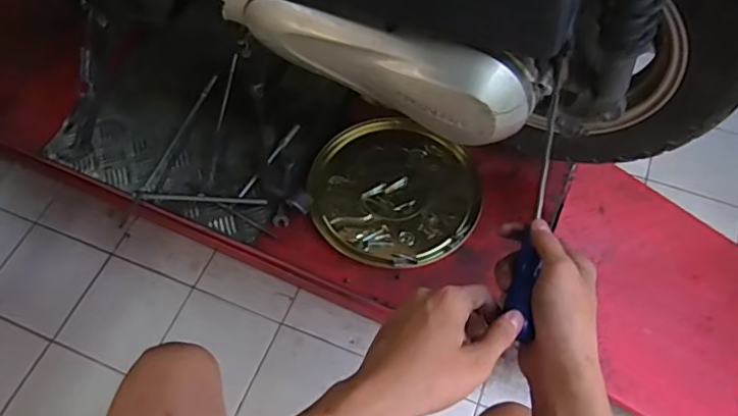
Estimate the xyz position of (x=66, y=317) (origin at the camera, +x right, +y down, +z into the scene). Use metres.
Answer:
(-0.596, 0.216, 1.135)

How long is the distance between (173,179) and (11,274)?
0.56 meters

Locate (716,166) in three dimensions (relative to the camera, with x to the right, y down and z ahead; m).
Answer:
(0.768, -0.091, 1.273)

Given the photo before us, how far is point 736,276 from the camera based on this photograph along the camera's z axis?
3.741 feet

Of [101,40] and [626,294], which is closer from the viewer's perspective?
[101,40]

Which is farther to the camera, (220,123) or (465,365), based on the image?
(220,123)

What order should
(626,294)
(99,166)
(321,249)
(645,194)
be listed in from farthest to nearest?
(645,194), (626,294), (99,166), (321,249)

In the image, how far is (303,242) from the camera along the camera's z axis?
84.6 cm

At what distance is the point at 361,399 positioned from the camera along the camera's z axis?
352 millimetres

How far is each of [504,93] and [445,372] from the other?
0.35 meters

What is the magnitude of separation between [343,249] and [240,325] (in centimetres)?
39.9

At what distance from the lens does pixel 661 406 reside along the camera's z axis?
97.6 cm

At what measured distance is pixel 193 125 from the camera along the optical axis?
0.96 metres

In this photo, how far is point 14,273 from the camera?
1192 mm

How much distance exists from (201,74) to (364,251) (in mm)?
441

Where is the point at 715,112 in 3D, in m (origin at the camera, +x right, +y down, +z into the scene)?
(0.397, -0.109, 0.660)

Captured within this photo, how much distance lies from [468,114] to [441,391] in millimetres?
339

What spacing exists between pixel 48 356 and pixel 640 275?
1.12 m

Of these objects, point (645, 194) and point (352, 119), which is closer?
point (352, 119)

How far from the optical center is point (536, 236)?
44.8 cm

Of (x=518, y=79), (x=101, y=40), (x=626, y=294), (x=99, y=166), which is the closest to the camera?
(x=518, y=79)

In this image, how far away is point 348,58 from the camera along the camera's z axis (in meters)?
0.65

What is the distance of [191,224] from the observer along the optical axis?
0.87 m
